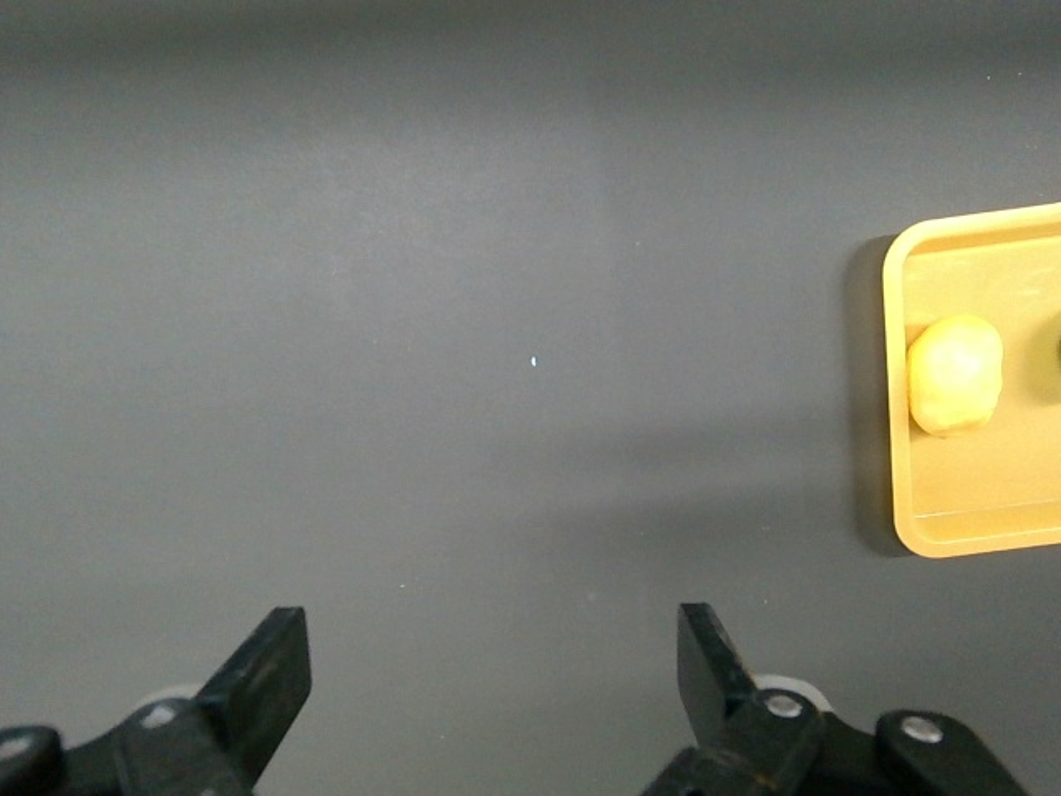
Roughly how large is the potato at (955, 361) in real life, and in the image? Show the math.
Actual size ≈ 8.7 cm
Endpoints: (955, 315), (955, 431)
Size in pixels = 431 − 315 = 116 px
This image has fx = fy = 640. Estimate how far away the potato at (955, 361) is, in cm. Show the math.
Distance from the camera = focal length × actual size / size in pixels = 640 × 8.7 / 116 = 48.0 cm
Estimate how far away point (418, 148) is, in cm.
49.3
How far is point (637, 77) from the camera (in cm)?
48.6
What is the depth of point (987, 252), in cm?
50.2
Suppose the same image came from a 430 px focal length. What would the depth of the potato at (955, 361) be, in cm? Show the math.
Distance from the camera = focal length × actual size / size in pixels = 430 × 8.7 / 116 = 32.2 cm
